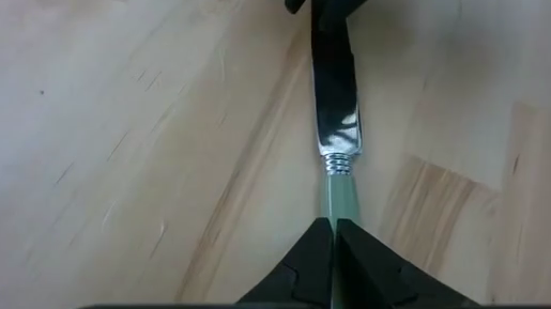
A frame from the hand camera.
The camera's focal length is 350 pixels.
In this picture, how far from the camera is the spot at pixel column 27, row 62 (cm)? 14.1 centimetres.
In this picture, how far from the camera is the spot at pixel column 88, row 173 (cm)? 12.5 centimetres.
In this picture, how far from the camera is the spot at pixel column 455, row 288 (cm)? 11.6 centimetres.
